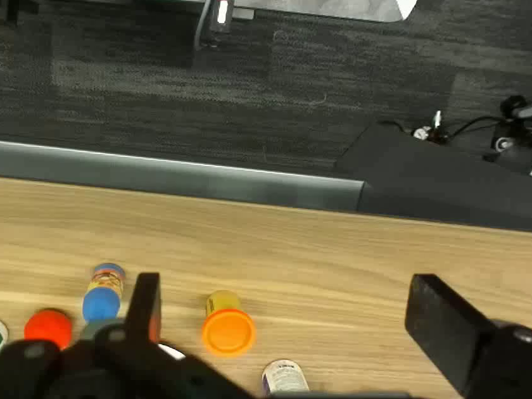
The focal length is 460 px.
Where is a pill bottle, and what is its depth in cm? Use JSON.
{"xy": [285, 376], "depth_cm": 50.4}
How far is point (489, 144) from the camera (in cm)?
144.6
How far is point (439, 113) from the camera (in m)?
1.308
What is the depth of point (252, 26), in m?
1.309
